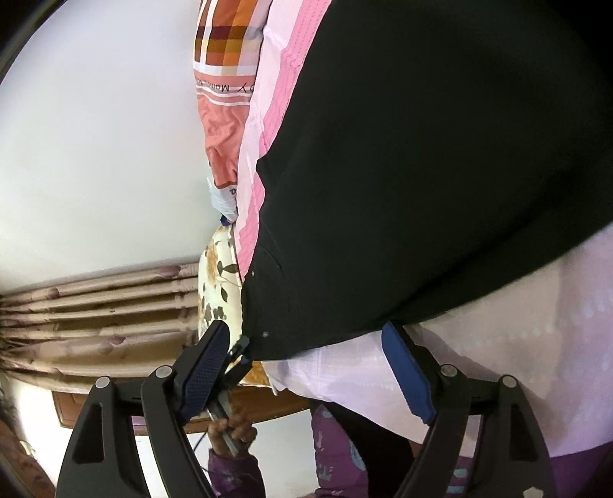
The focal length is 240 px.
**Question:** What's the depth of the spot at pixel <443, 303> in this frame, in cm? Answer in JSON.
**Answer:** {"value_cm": 8.8}

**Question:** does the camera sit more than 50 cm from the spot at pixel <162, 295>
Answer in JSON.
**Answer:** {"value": true}

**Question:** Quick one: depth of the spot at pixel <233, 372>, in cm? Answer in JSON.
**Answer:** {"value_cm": 39.3}

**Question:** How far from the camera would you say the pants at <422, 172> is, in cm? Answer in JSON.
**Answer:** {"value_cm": 8.8}

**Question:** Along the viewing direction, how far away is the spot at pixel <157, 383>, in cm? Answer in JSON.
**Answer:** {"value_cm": 6.5}

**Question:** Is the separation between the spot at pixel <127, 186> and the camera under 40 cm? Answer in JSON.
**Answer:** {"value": false}

